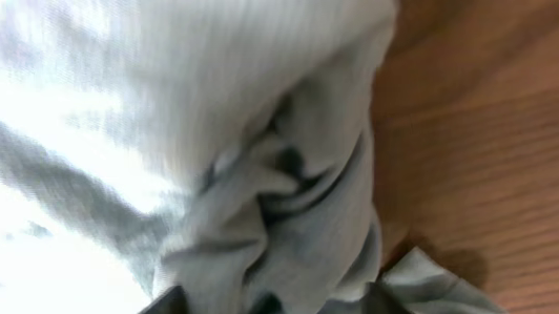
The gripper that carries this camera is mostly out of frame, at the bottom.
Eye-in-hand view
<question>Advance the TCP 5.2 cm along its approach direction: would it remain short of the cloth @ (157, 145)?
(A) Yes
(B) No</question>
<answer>B</answer>
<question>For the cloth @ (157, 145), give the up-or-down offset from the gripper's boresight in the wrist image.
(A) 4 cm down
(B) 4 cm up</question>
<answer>B</answer>
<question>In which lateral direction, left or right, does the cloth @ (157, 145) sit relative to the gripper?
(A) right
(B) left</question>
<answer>B</answer>
